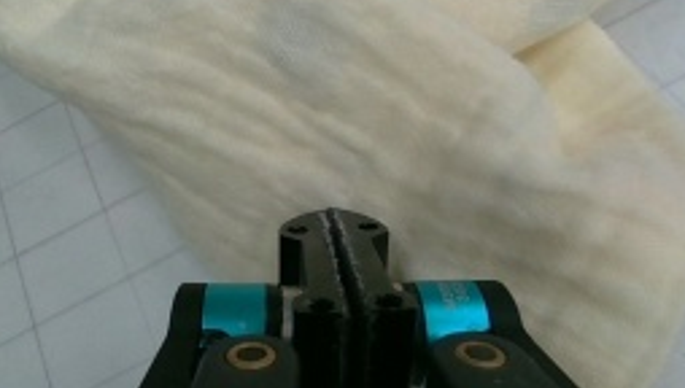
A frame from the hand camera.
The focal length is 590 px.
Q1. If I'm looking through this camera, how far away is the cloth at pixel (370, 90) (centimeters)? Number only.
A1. 11.5

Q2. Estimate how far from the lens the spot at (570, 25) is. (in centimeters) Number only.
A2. 12.2

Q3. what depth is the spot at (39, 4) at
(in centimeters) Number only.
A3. 14.2

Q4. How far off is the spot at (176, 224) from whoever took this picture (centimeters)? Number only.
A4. 11.9

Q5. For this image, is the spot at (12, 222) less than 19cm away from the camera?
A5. yes

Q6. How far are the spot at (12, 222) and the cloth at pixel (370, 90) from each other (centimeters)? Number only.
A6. 9.1

